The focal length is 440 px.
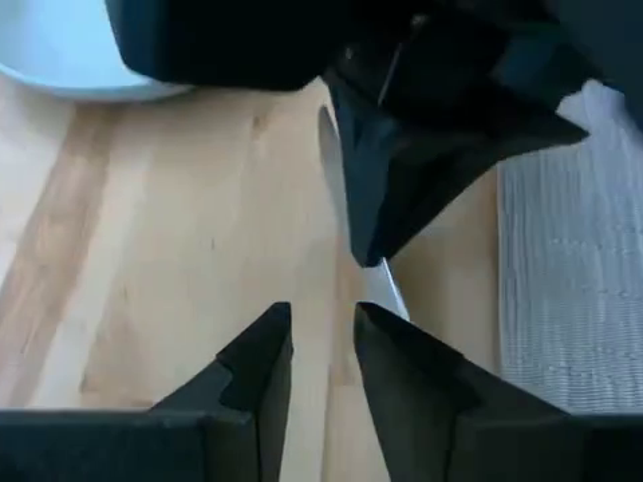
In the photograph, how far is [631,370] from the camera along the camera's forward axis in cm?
16.7

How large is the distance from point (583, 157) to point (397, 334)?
17.3cm

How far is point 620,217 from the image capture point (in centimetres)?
19.7

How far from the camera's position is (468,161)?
0.138 metres

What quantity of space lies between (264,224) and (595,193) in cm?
14.7

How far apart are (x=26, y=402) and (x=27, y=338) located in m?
0.025

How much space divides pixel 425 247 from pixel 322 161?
0.059 metres

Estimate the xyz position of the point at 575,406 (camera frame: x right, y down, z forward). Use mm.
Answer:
(90, 59, 160)

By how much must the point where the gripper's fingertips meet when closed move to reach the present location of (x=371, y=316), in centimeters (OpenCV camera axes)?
(1.0, -0.3, -1.3)

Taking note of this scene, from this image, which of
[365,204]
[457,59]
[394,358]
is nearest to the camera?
[394,358]

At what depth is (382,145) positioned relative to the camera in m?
0.124

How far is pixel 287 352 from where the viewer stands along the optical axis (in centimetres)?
8.4

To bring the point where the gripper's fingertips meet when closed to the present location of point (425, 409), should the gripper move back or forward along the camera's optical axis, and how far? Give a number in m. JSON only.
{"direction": "back", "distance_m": 0.041}

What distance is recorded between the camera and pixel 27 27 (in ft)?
0.733

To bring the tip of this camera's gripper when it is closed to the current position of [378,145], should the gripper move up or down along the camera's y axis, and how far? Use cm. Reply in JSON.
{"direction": "up", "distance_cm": 4.7}

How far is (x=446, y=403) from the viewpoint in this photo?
2.44 inches

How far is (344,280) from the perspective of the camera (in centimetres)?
17.8

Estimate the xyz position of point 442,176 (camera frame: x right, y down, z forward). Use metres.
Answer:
(0.038, -0.020, 0.141)

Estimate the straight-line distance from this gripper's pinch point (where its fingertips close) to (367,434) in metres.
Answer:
0.066

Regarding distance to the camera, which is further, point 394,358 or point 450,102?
point 450,102

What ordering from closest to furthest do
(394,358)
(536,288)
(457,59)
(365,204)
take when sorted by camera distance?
(394,358) < (457,59) < (365,204) < (536,288)

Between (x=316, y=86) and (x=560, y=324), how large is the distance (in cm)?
15.5

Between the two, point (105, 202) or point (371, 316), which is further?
point (105, 202)

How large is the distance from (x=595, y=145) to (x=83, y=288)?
0.239 meters

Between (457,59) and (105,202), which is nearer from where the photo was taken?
(457,59)

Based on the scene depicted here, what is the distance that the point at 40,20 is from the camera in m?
0.229

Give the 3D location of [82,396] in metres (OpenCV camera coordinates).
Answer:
(-0.088, 0.058, 0.151)
